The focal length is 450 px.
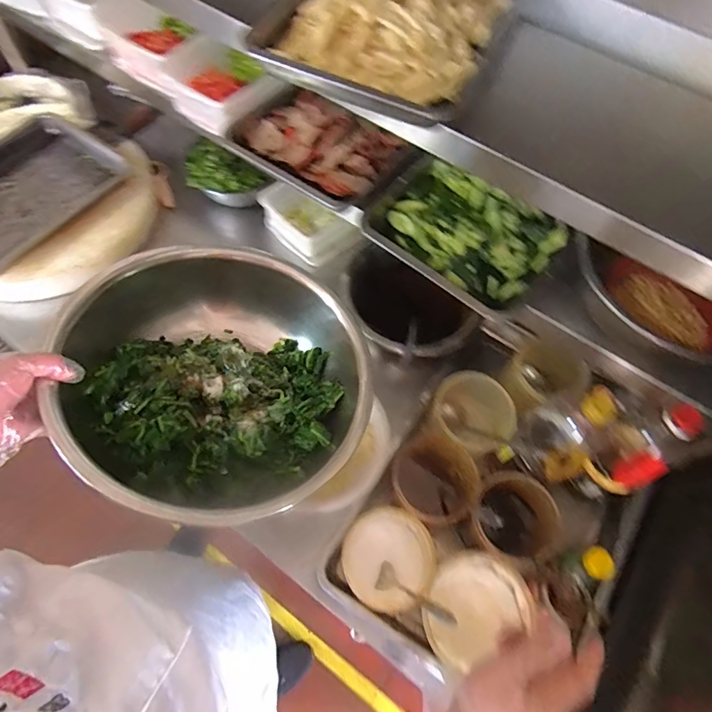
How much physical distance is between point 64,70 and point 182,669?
4.627 ft

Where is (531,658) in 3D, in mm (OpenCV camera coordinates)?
(166, 288, 431)

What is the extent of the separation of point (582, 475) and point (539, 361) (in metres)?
0.20

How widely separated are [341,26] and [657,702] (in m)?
1.02

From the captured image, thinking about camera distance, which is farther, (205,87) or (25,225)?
(25,225)

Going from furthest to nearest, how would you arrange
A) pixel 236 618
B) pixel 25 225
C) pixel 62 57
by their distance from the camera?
pixel 62 57
pixel 25 225
pixel 236 618

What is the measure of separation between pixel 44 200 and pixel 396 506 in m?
0.96

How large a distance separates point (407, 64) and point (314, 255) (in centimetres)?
47.2

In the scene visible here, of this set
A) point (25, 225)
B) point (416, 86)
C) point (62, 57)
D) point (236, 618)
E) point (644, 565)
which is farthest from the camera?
point (62, 57)

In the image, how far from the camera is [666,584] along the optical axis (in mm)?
742

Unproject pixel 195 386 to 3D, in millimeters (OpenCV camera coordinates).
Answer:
(-218, 42, 615)

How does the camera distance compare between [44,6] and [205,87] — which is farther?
[44,6]

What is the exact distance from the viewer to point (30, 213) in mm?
951

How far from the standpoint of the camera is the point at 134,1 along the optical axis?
0.87m

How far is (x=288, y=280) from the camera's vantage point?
787mm

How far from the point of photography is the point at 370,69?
569mm

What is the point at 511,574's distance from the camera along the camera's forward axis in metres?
0.66

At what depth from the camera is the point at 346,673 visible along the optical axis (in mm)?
1288

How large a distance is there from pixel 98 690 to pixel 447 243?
659 millimetres

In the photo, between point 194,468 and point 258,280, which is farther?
point 258,280

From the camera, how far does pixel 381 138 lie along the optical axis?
0.81 metres

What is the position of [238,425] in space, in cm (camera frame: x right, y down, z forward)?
(-15.8, 9.4, 61.1)

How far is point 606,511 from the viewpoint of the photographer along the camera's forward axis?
2.507 ft
